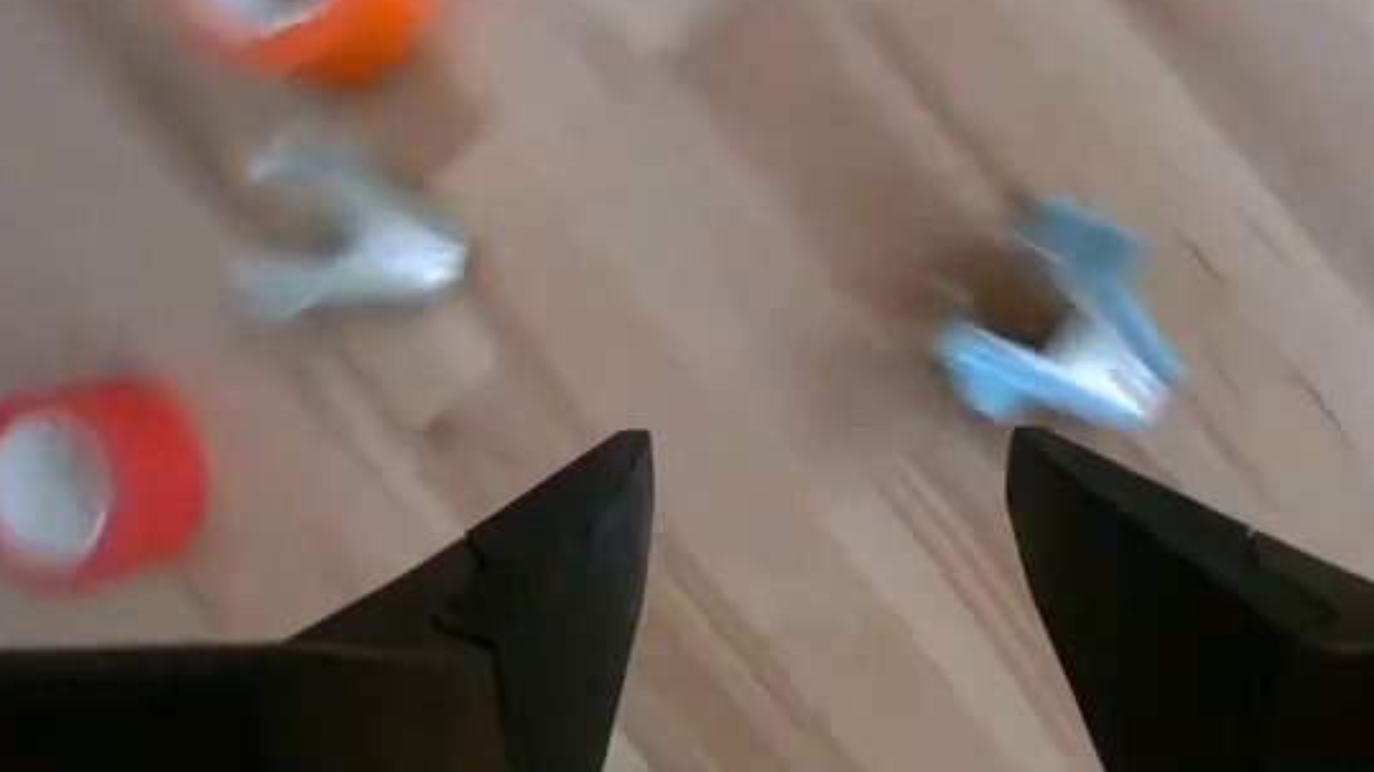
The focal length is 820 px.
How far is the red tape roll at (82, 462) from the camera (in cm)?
24.9
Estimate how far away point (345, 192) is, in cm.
21.6
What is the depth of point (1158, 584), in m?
0.073
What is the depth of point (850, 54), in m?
0.207
